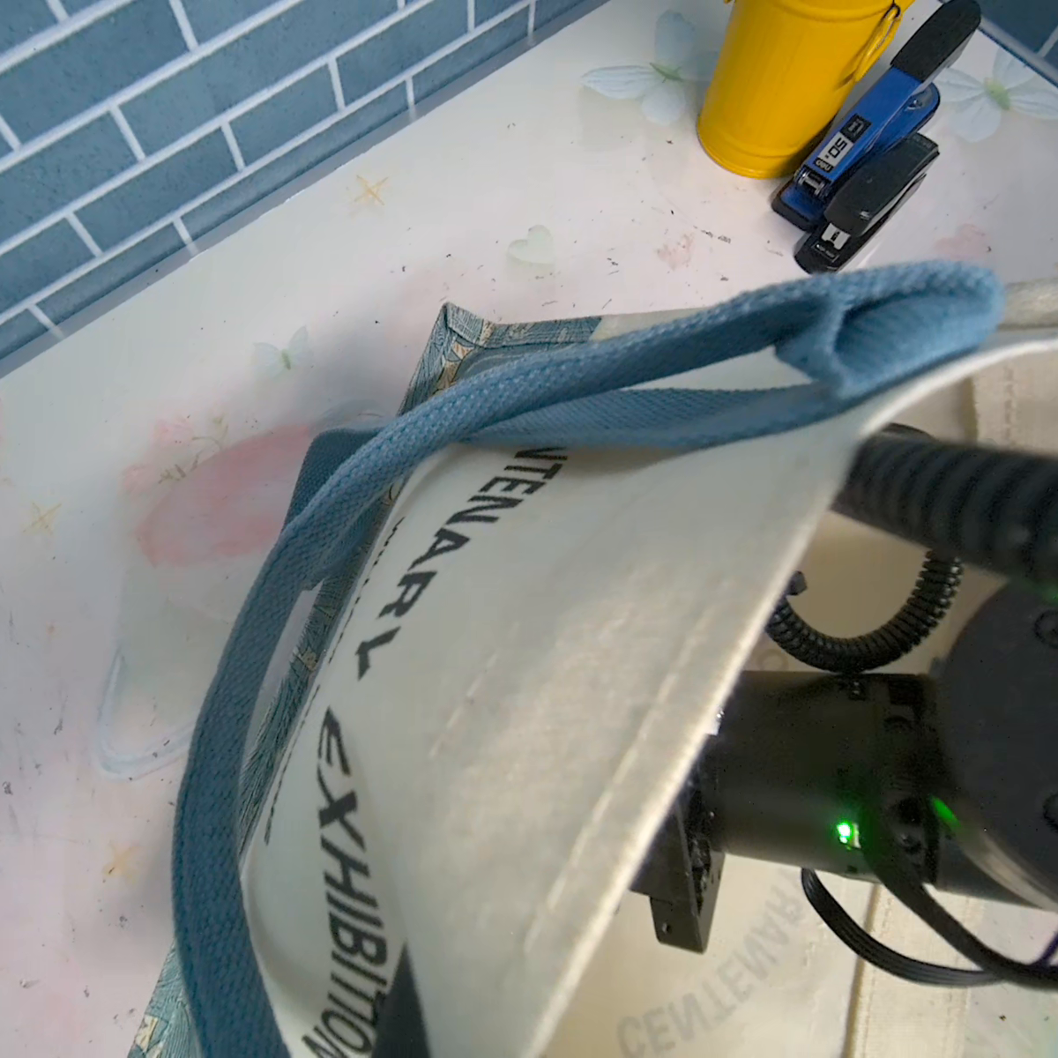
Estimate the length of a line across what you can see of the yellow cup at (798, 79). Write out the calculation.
Real size ≈ 8.3 cm
Edge pixels: (720, 54), (847, 95)
Size in pixels = √((847 − 720)² + (95 − 54)²) = 133 px
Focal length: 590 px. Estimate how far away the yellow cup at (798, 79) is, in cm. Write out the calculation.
Depth = focal length × real size / size in pixels = 590 × 8.3 / 133 = 36.8 cm
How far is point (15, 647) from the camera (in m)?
0.383
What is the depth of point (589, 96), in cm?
48.0
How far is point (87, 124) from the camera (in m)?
0.383
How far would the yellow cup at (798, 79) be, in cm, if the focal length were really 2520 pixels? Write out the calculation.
Depth = focal length × real size / size in pixels = 2520 × 8.3 / 133 = 157.3 cm
